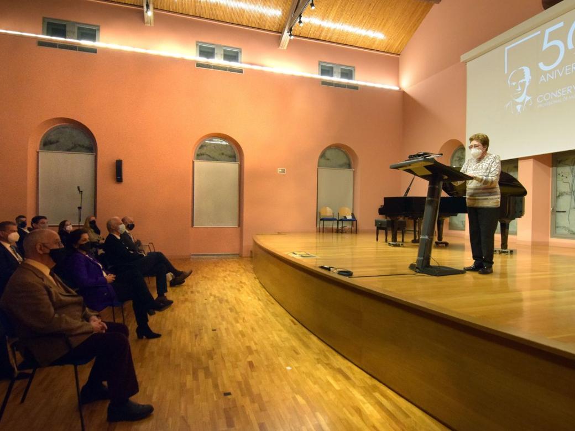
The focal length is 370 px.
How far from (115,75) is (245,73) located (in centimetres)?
278

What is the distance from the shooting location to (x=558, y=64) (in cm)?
594

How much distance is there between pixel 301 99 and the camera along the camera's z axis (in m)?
9.12

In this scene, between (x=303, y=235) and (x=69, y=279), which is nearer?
(x=69, y=279)

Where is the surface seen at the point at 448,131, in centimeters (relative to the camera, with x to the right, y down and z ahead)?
(373, -195, 855)

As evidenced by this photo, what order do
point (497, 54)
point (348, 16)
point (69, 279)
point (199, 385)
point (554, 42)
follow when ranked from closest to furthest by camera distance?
point (199, 385), point (69, 279), point (554, 42), point (497, 54), point (348, 16)

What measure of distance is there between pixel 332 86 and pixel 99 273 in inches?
310

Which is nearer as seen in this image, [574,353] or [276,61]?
[574,353]

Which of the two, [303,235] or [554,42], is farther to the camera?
[303,235]

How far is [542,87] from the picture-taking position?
6.25 m

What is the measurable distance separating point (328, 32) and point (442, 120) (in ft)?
11.8

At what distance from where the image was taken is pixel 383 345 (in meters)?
2.36

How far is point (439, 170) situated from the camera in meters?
2.80

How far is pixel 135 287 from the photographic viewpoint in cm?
327

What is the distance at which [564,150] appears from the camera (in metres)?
6.07

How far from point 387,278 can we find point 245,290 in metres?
2.71

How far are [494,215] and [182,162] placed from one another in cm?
673

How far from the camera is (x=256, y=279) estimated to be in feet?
20.1

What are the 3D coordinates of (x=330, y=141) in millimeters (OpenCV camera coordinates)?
(1104, -1889, 9417)

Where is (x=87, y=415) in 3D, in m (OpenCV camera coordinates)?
(-1.08, 1.08, 2.02)

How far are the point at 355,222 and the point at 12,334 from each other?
26.8 ft

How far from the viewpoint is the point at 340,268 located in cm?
341

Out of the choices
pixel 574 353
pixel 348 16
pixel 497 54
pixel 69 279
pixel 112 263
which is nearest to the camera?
pixel 574 353
